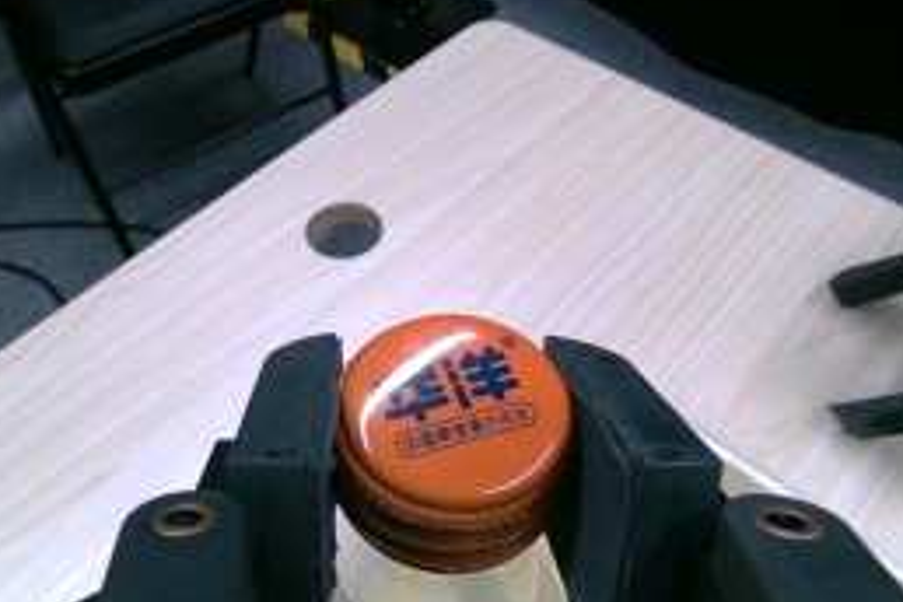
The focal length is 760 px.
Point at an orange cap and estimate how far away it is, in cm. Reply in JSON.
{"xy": [453, 442], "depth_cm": 8.7}
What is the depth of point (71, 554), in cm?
37.8
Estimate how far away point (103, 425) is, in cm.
41.9
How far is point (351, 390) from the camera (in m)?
0.09
